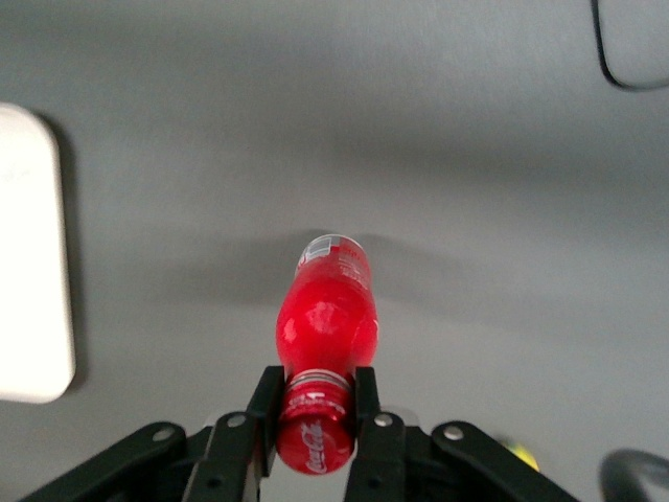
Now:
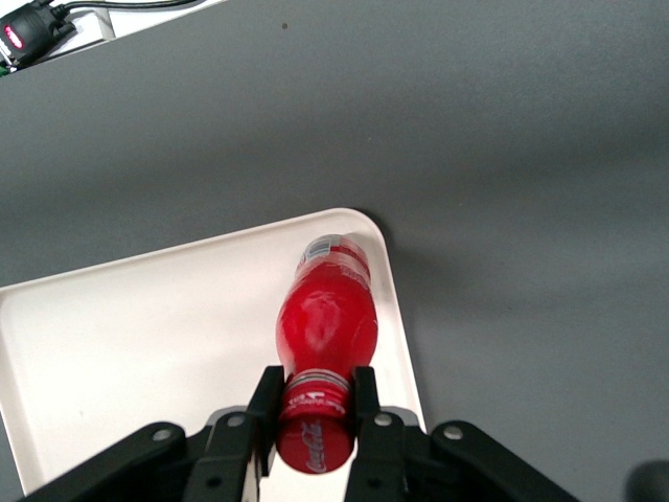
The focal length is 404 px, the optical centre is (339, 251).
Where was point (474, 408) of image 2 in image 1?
[118, 324]
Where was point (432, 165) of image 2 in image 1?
[120, 101]
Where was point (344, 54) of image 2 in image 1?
out of view
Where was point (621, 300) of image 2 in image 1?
[254, 275]
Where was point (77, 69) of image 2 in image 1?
out of view
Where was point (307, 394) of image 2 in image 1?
moved
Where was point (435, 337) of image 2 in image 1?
[95, 256]
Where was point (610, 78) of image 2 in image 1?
[293, 81]
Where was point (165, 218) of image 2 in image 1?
out of view
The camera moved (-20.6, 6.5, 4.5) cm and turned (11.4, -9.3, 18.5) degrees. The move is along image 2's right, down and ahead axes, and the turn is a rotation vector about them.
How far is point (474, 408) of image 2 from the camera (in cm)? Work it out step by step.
Match in image 1: (118, 324)
Lens distortion: small
With the camera's turn undone = (118, 324) rotated by (-11.4, 9.3, -18.5) degrees = (230, 460)
Shift in x = 230 − 474 = -244 px
Pixels from centre = 230 − 339 = -109 px
Depth = (focal length × move right − pixels from centre × move ahead) / shift = (404 × (-20.6) − (-109) × 4.5) / (-244) = (-8322.4 − (-490.5)) / (-244) = -7831.9 / (-244) = 32.1 cm
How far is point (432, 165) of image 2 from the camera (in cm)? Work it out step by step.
Match in image 1: (120, 101)
Lens distortion: small
With the camera's turn undone = (120, 101) rotated by (-11.4, 9.3, -18.5) degrees = (184, 251)
Shift in x = 184 − 432 = -248 px
Pixels from centre = 184 − 339 = -155 px
Depth = (focal length × move right − pixels from centre × move ahead) / shift = (404 × (-20.6) − (-155) × 4.5) / (-248) = (-8322.4 − (-697.5)) / (-248) = -7624.9 / (-248) = 30.7 cm
